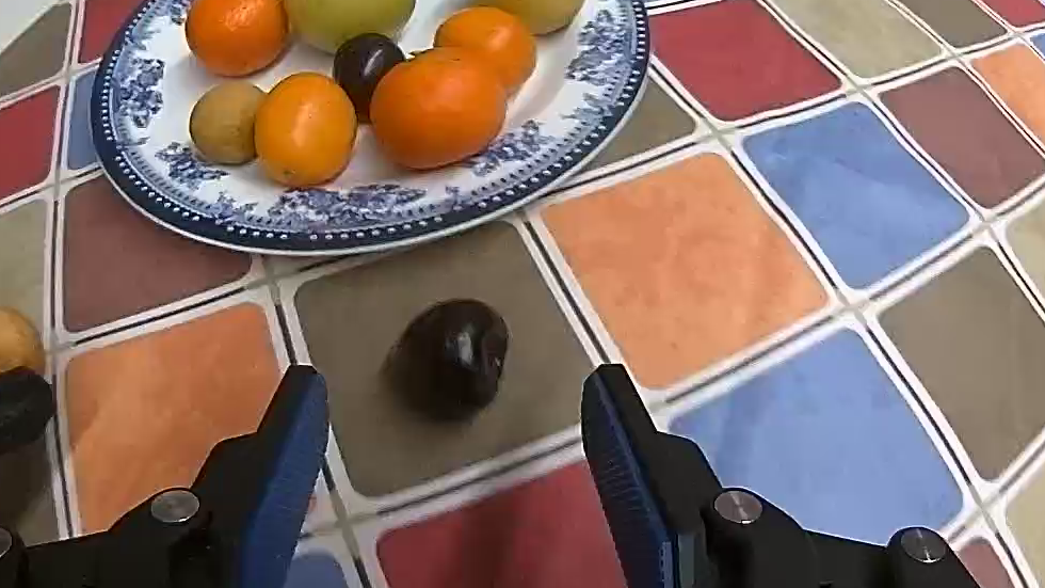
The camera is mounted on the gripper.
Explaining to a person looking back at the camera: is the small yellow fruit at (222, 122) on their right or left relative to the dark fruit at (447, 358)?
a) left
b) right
b
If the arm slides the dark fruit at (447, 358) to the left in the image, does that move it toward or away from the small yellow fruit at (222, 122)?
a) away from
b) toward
b
